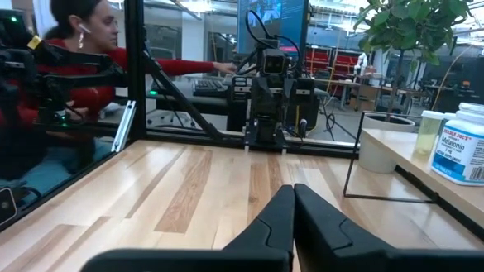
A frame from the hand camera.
Compared with the jaws, the bottle seen at (471, 141) is off to the right.
